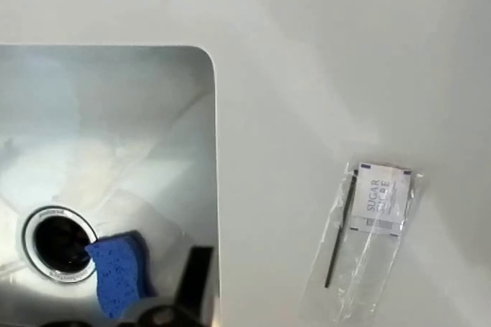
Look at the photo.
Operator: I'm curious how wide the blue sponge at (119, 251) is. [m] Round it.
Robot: 0.07 m.
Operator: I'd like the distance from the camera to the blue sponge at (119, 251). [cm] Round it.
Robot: 72 cm.
